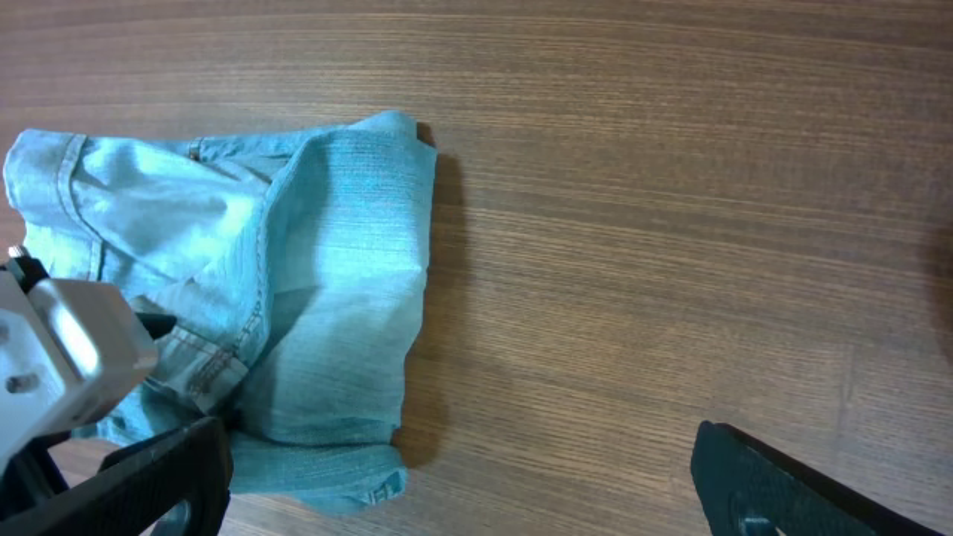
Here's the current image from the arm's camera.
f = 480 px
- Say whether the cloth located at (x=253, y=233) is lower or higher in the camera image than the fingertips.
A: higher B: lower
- A
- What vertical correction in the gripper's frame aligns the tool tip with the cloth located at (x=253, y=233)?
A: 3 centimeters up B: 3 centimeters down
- B
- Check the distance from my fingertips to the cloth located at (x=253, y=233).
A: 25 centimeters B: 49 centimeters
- A
